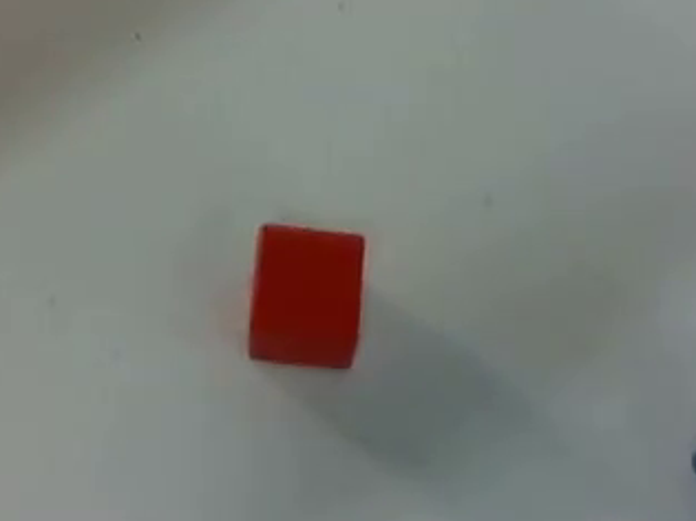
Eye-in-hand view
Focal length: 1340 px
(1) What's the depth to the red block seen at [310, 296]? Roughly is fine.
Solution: That's 35 centimeters.
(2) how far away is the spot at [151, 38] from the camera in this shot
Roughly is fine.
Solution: About 40 centimeters from the camera.
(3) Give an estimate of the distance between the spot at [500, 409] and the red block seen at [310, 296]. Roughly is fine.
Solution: Roughly 7 centimeters in a straight line.
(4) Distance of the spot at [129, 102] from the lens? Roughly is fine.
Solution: Approximately 39 centimeters.
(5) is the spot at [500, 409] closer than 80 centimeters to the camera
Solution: yes
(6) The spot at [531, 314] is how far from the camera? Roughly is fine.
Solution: 38 centimeters or so.
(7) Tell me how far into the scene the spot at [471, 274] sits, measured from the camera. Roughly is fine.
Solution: It's roughly 38 centimeters from the lens.
